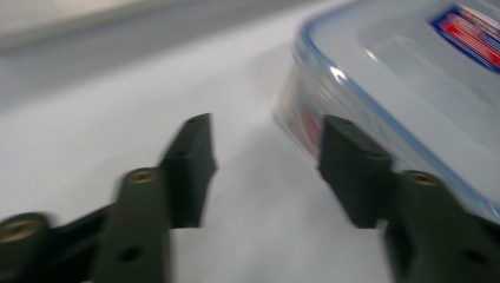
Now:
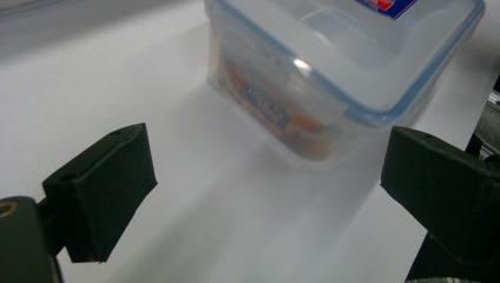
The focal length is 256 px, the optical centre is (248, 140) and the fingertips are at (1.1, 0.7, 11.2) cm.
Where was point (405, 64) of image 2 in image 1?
out of view
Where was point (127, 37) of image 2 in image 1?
[190, 63]
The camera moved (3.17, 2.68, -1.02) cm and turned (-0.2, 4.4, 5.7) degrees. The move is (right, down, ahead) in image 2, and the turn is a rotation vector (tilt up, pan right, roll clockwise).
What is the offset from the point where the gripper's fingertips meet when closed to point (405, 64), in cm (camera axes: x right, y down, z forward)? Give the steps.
Same point in image 1: out of view, so can't triangulate
Depth by eye: about 13.3 cm
Right of the camera = (x - centre x) * depth / focal length = (405 - 248) * 13.3 / 256 = 8.2 cm
Down from the camera = (y - centre y) * depth / focal length = (64 - 140) * 13.3 / 256 = -3.9 cm
Offset = (right, down, depth) - fingertips = (8.2, -3.9, 13.3) - (1.1, 0.7, 11.2) = (7.1, -4.6, 2.1) cm
Would closing now pinch that exact spot? no
